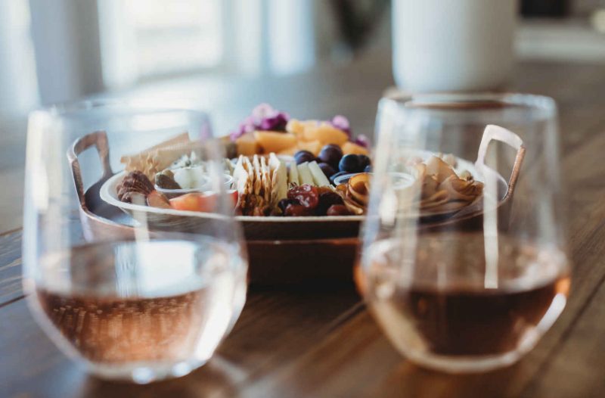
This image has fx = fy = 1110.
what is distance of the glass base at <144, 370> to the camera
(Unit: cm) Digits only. 44
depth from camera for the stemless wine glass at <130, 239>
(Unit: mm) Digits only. 460
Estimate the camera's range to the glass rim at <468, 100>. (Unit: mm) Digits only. 474
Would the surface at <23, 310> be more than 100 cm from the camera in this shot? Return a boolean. False
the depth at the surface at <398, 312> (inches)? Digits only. 17
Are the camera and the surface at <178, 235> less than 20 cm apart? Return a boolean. False
